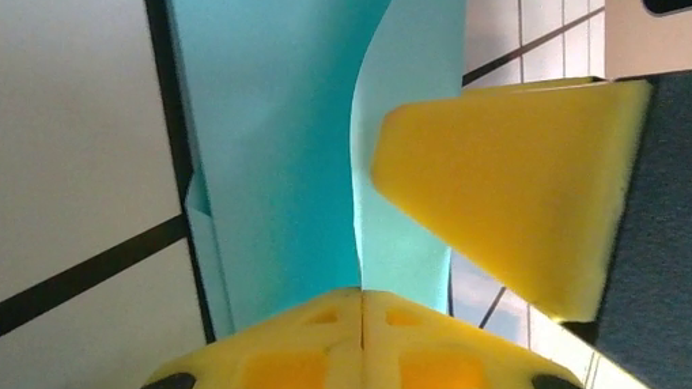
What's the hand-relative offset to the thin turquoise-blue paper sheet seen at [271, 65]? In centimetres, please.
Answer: 2 to the left / 4 up / 3 forward
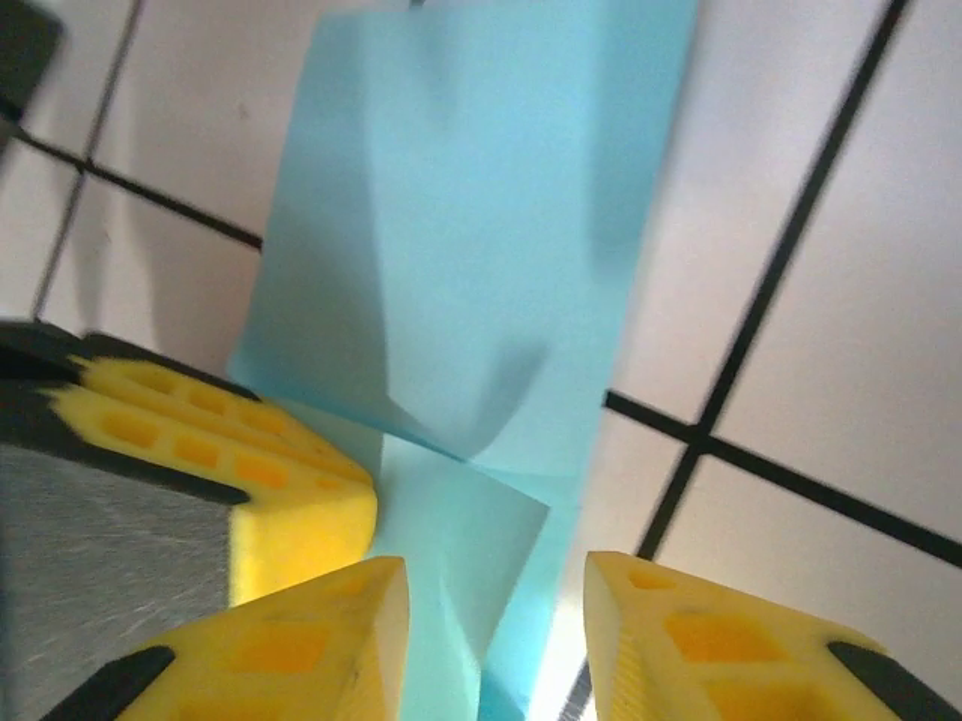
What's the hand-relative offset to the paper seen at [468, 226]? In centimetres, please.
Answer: 1 to the left / 4 up / 7 forward
